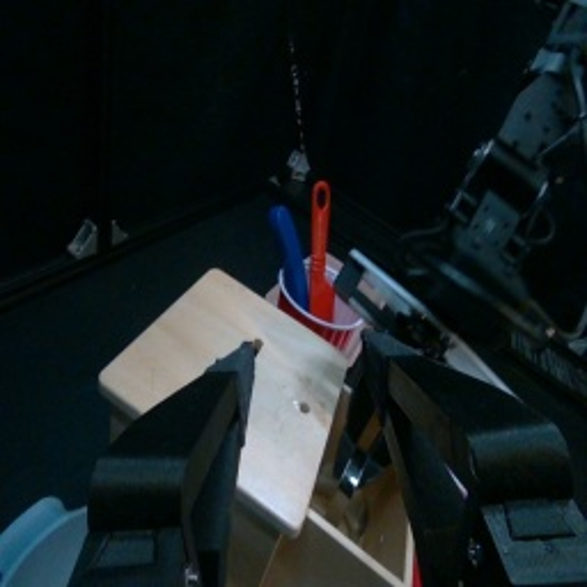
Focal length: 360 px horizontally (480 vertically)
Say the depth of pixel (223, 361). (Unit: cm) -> 12.4
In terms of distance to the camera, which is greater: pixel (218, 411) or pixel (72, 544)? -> pixel (72, 544)
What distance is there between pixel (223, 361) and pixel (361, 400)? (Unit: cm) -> 19.5
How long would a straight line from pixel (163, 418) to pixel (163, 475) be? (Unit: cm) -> 1.8
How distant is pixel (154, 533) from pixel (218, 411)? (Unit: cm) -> 3.0
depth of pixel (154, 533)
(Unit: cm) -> 7.0
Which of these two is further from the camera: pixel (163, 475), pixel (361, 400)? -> pixel (361, 400)
